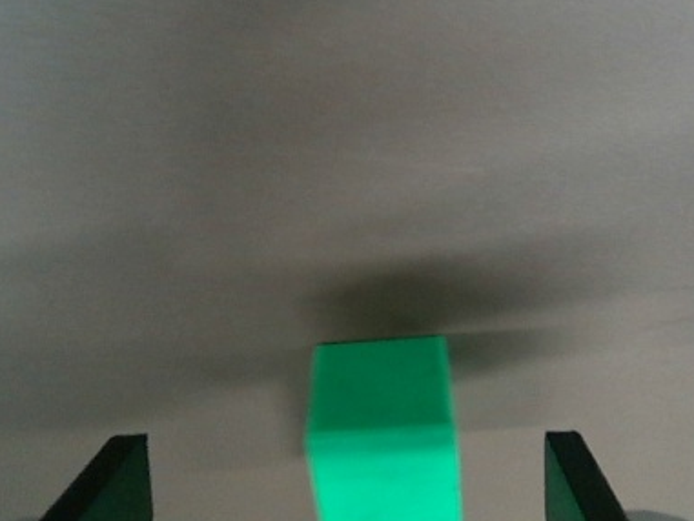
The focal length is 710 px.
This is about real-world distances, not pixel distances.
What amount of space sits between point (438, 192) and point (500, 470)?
99 mm

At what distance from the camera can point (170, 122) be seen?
16.5 centimetres

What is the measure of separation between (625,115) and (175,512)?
18.1cm

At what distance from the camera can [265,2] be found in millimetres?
150

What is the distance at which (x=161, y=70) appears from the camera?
159 mm

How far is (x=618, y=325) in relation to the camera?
0.628 ft

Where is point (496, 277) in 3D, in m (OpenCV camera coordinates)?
(0.039, 0.004, 0.185)

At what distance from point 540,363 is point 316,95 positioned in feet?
0.324

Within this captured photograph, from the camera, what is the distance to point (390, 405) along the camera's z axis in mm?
178

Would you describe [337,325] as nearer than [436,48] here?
No

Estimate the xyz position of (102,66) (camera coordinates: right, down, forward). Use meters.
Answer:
(-0.055, -0.044, 0.159)

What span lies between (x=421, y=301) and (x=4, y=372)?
11.8 cm

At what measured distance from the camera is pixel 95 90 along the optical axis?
0.162m

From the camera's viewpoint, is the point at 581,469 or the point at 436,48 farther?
the point at 436,48

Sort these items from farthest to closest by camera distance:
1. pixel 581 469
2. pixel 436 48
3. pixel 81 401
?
1. pixel 81 401
2. pixel 436 48
3. pixel 581 469

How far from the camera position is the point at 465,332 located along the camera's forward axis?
195 millimetres

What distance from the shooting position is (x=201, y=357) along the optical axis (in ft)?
0.662

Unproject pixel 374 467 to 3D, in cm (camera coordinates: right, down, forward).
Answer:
(0.7, 4.9, 17.2)

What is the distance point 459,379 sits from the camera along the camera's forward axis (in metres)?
0.203

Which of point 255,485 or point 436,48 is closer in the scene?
point 436,48

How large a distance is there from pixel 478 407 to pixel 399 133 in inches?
3.49

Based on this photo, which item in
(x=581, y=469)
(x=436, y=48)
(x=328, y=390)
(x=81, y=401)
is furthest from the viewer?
(x=81, y=401)

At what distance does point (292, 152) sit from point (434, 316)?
0.197 feet
